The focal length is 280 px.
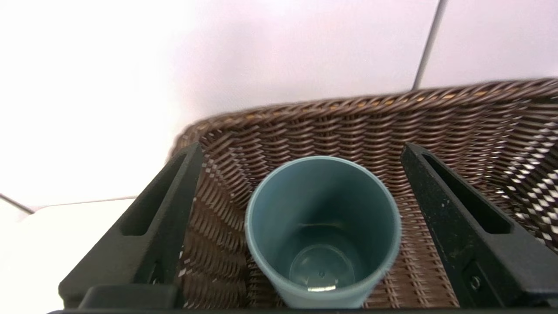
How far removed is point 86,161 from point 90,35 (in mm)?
137

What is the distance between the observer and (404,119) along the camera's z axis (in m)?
0.211

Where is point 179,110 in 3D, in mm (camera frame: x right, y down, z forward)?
(-77, -38, 218)

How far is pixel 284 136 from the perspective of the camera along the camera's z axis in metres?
0.221

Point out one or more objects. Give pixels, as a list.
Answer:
- grey-blue cup [323, 231]

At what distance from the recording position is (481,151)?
0.236m

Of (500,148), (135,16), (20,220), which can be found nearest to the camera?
(135,16)

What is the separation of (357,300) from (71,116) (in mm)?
238

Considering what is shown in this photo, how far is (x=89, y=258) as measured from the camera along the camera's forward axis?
0.068 m

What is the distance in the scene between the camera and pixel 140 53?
17.9 cm

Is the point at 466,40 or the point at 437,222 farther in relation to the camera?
the point at 466,40

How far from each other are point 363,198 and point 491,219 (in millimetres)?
83

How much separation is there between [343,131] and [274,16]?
0.316 ft

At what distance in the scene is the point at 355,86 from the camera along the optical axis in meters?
0.207

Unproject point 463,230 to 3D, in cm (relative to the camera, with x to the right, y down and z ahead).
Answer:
(5.3, 2.1, 8.1)

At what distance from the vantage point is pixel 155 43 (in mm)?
174

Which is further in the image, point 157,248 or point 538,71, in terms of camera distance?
point 538,71

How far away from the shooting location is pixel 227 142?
22.1cm
